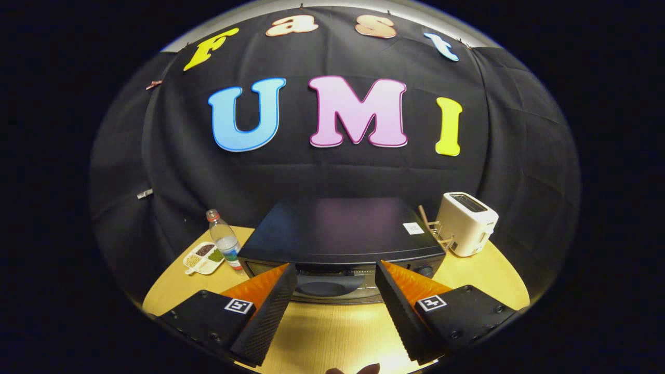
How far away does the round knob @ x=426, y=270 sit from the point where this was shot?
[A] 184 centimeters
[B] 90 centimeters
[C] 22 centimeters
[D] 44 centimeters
C
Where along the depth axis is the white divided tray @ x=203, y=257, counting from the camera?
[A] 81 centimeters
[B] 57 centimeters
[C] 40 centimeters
C
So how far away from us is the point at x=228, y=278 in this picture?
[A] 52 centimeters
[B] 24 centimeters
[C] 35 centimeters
C
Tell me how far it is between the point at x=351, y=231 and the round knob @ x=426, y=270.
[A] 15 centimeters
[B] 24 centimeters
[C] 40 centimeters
A
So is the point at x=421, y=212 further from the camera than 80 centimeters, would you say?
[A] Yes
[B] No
B
